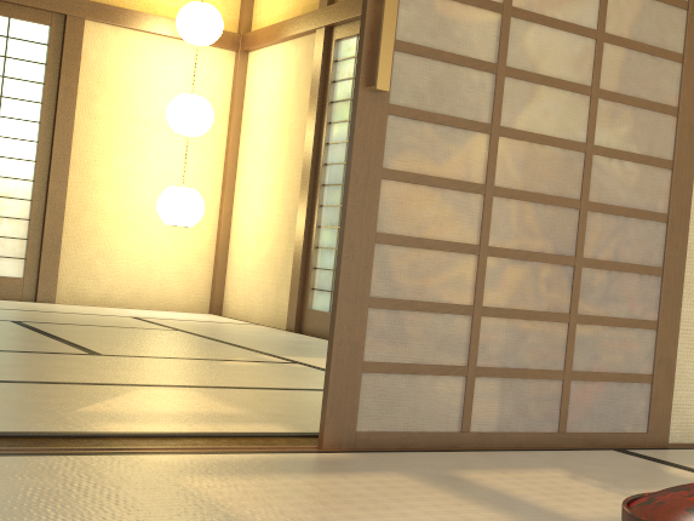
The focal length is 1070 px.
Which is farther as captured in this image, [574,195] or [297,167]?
[297,167]

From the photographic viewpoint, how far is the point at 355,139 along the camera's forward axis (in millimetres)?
2943

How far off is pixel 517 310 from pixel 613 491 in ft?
2.40

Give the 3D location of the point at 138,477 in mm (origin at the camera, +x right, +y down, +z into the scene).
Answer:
(-446, 469, 2370)

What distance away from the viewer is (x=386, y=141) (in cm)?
300

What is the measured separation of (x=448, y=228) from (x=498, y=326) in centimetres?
35

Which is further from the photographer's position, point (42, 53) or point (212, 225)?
point (212, 225)

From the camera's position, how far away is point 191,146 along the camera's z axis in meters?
9.06

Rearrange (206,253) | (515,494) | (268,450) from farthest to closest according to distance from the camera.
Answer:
(206,253), (268,450), (515,494)

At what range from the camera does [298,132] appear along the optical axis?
8185mm

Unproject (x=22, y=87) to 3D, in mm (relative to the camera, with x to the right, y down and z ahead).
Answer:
(-2449, -1311, 8429)

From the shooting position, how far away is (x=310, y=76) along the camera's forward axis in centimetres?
809

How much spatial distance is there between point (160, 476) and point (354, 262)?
2.76ft

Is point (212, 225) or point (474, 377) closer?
point (474, 377)

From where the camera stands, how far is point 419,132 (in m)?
3.05

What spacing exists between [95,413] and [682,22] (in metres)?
2.26

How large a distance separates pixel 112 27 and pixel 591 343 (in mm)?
6300

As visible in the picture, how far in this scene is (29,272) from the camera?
8484mm

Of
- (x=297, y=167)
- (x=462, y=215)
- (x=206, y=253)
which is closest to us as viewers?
(x=462, y=215)

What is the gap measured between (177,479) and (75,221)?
6544mm

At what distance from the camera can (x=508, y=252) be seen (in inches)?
126

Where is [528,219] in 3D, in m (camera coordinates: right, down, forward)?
(0.56, -0.12, 3.25)

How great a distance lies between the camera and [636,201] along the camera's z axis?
136 inches
